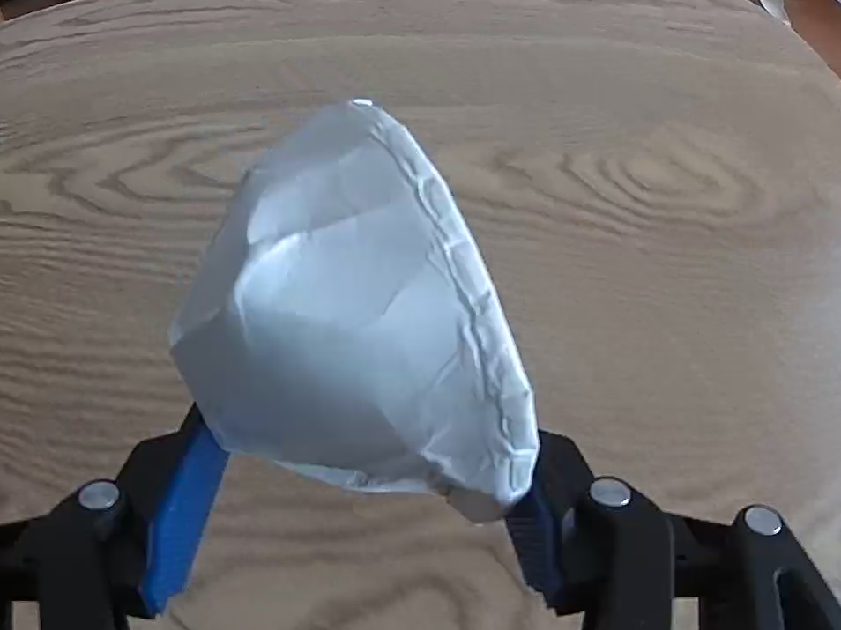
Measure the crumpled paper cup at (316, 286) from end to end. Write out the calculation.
True size ≈ 6.3 cm
Opposite edges: (255, 164), (420, 492)
Apparent size = √((420 - 255)² + (492 - 164)²) = 367 px
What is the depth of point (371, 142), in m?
0.088
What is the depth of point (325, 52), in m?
0.278
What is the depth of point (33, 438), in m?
0.176
